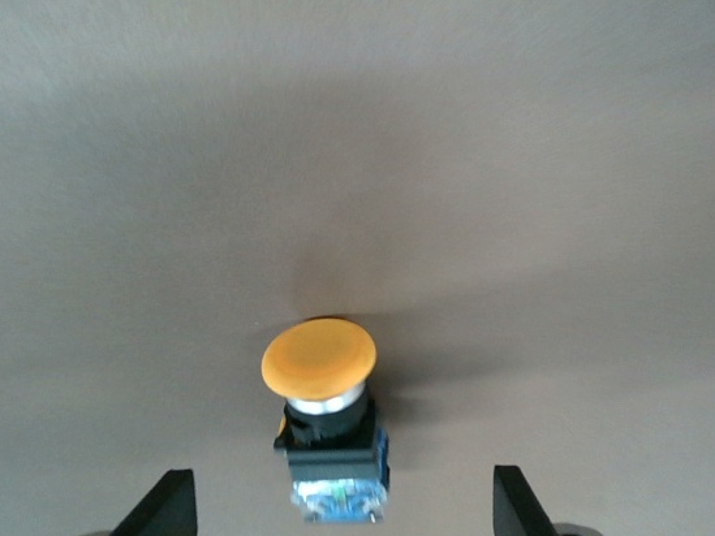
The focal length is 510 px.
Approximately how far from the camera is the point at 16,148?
169 millimetres

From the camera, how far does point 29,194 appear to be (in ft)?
0.575

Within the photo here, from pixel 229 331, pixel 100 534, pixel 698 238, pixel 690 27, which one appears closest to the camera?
pixel 690 27

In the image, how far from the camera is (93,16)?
0.149 m

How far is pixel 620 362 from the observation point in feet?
0.615

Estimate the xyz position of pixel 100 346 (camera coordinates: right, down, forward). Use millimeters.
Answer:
(-101, 31, 202)

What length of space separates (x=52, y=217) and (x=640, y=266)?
204 mm

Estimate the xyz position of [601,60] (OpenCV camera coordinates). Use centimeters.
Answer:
(7.0, -6.0, 14.3)

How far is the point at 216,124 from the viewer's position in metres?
0.160

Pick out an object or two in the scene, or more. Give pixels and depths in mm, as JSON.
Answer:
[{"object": "yellow button", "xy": [321, 355], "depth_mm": 170}]

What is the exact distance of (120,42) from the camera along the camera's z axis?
0.152m

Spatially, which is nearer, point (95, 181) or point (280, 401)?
point (95, 181)

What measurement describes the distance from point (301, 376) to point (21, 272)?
0.113m

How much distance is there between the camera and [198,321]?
194mm

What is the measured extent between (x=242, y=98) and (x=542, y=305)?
0.123 metres

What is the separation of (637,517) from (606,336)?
107 millimetres

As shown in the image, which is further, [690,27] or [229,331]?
[229,331]

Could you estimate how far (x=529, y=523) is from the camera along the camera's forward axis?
113mm
